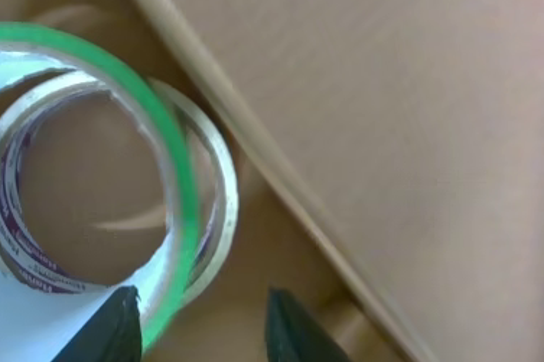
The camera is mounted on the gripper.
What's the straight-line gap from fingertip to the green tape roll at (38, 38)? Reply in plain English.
I'd put it at 7.0 centimeters.

